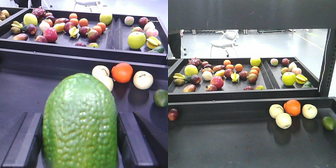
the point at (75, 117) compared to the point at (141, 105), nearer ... The point at (75, 117)
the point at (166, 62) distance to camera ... 35.0 inches
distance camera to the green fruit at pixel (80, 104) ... 4.2 inches
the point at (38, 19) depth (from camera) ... 58.4 inches
